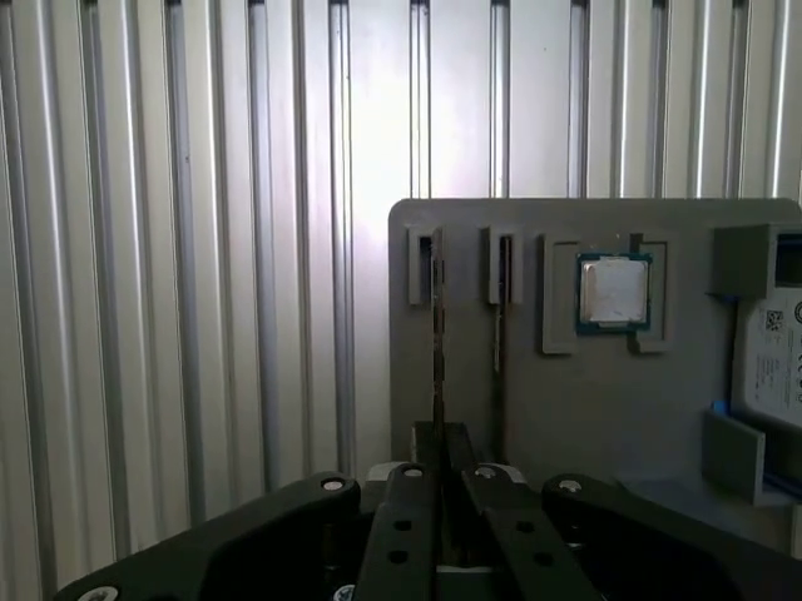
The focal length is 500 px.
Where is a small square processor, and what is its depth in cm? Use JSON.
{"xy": [614, 281], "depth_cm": 23.2}
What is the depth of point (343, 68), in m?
0.24
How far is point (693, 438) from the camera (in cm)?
25.1
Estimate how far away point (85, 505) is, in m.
0.26
